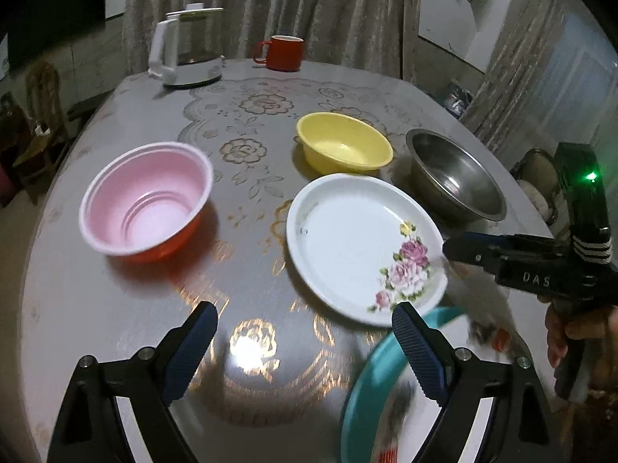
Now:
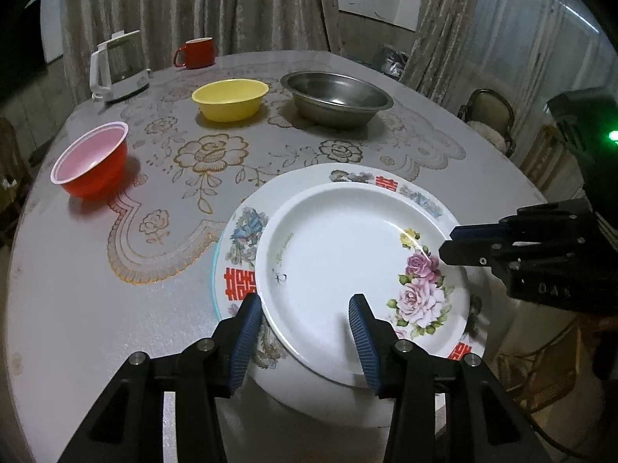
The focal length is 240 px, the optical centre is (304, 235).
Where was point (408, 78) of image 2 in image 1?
[468, 119]
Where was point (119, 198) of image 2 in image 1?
[189, 274]
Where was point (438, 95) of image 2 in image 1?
[494, 144]
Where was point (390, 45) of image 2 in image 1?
[456, 80]
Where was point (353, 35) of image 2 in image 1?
[423, 62]
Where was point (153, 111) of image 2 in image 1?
[229, 121]
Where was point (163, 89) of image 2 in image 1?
[240, 89]
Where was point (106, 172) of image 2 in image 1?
[175, 242]
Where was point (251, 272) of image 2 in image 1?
[396, 449]
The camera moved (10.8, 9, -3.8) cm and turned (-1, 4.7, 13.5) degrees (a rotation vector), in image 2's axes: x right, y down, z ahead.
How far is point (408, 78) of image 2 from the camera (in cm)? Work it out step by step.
In image 1: (468, 119)
Lens distortion: too large to triangulate
Depth by eye ≈ 194.2 cm
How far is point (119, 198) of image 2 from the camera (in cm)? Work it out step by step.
In image 1: (189, 274)
Lens distortion: too large to triangulate
Depth by eye ≈ 20.2 cm
